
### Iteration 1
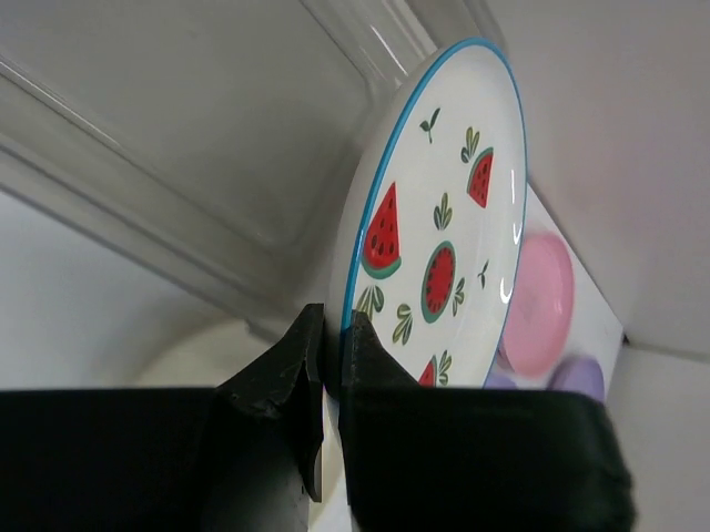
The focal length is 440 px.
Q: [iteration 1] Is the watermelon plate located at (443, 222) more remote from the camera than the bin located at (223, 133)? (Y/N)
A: N

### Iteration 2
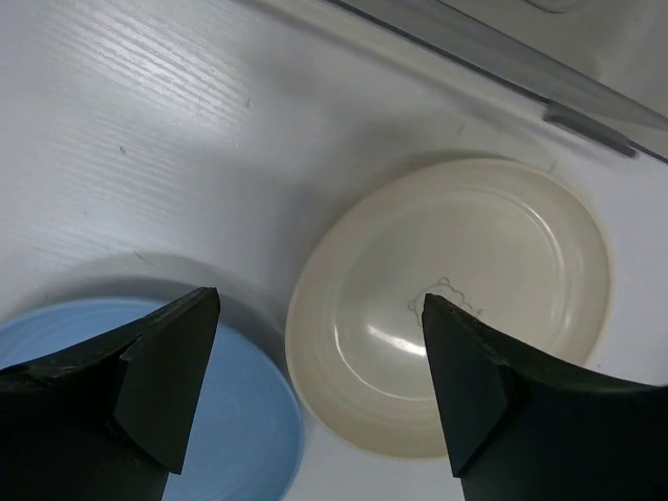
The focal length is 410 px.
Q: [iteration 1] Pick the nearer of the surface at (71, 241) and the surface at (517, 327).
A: The surface at (71, 241) sits closer.
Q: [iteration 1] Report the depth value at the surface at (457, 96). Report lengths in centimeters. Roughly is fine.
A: The depth is 18 cm.
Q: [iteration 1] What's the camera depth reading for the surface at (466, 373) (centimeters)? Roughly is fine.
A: The camera is 26 cm from the surface at (466, 373).
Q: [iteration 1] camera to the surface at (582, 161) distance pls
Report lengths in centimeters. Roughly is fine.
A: Its depth is about 51 cm.
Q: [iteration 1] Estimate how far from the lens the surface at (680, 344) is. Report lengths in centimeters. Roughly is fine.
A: Around 81 cm.
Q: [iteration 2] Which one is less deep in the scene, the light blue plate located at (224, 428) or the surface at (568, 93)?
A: The surface at (568, 93), by the look of it.
